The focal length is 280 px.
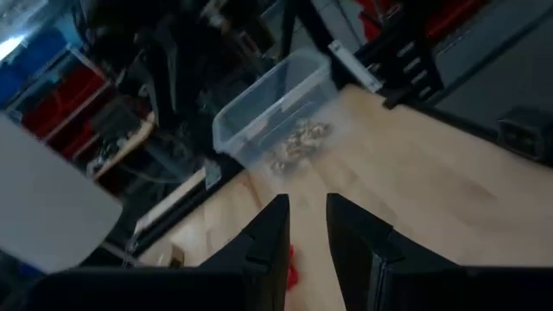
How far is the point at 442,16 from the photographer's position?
1562mm

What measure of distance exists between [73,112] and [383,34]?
309.1 centimetres

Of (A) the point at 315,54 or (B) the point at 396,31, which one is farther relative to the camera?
(B) the point at 396,31

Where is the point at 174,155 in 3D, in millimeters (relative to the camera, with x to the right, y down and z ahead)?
(-1147, -23, 3075)

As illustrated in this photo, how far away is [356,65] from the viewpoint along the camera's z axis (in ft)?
2.001

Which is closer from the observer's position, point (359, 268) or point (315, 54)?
point (359, 268)

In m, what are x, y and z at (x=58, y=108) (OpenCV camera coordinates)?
(-2.184, -0.492, 2.747)

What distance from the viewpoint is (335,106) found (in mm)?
529

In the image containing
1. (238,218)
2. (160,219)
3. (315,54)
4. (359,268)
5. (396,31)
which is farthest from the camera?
(160,219)

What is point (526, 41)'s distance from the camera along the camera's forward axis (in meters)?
1.503

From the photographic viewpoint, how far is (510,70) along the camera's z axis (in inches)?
56.65

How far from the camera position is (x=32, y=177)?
0.429m

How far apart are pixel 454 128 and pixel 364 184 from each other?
153 mm

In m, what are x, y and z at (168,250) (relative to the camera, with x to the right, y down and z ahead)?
(-0.238, 0.199, 0.600)

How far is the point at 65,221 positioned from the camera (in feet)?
1.471

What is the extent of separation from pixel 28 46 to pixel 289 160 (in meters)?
3.271

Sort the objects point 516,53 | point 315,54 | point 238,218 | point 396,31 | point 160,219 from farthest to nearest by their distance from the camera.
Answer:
point 516,53
point 160,219
point 396,31
point 238,218
point 315,54

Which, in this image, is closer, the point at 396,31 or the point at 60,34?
the point at 396,31

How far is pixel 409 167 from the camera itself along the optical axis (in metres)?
0.409

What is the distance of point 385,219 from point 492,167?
0.463ft

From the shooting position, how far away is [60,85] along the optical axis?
8.903 feet

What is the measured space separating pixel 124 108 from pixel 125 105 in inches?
1.16

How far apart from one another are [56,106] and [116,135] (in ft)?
2.369
